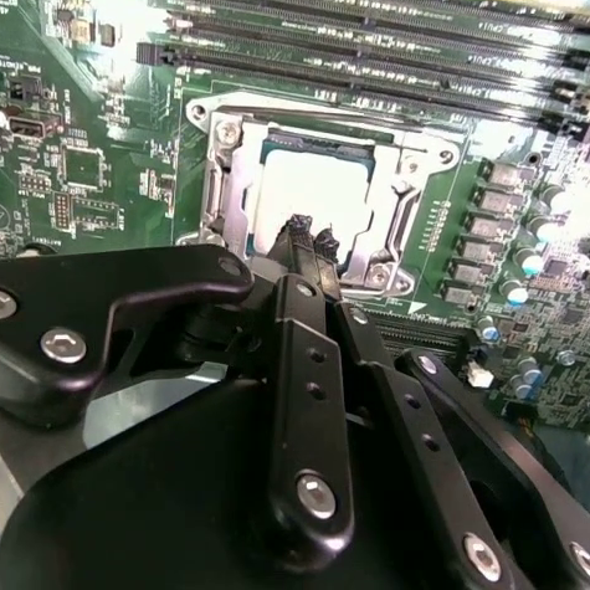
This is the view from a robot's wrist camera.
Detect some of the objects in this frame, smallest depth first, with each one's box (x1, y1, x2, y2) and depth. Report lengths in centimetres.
- black memory slot: [181, 17, 558, 94]; 16.8 cm
- black memory slot: [137, 43, 548, 125]; 17.6 cm
- cylindrical capacitor: [540, 185, 574, 214]; 18.0 cm
- cylindrical capacitor: [528, 216, 560, 243]; 18.6 cm
- cylindrical capacitor: [514, 248, 544, 276]; 19.2 cm
- cylindrical capacitor: [499, 279, 529, 306]; 19.9 cm
- cylindrical capacitor: [477, 317, 499, 342]; 20.9 cm
- cylindrical capacitor: [518, 356, 542, 385]; 21.8 cm
- cylindrical capacitor: [509, 375, 532, 400]; 22.2 cm

